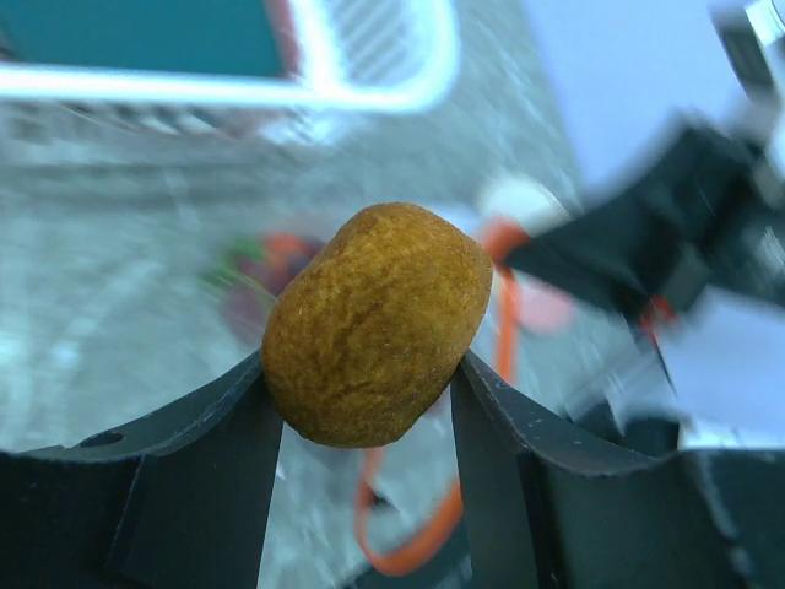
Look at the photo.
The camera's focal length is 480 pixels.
The yellow fruit is roughly 0.064 m across.
The estimated depth of the yellow fruit from the camera is 0.106 m.
